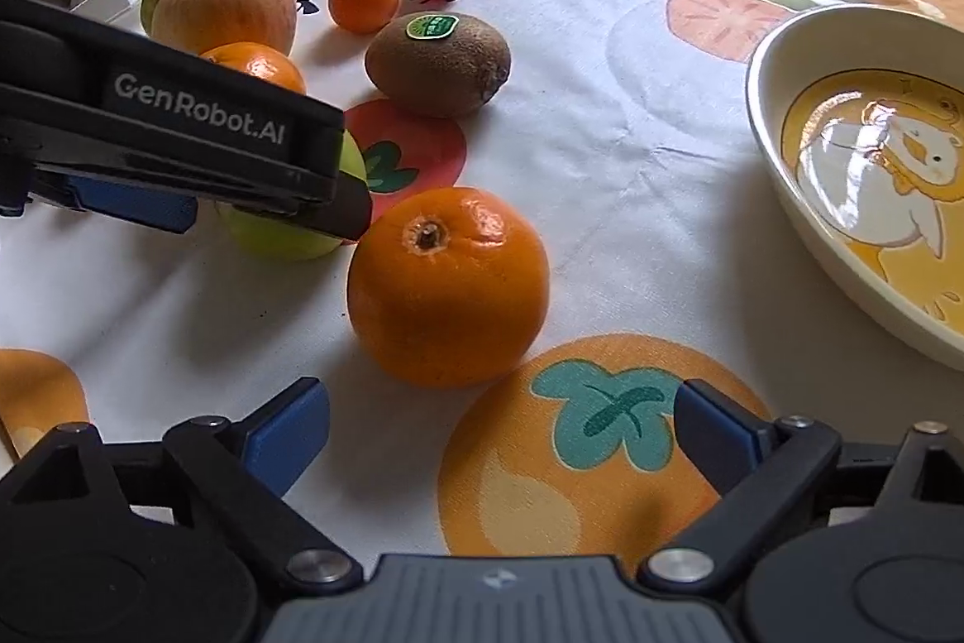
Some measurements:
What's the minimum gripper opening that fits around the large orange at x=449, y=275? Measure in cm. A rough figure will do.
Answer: About 5 cm across.
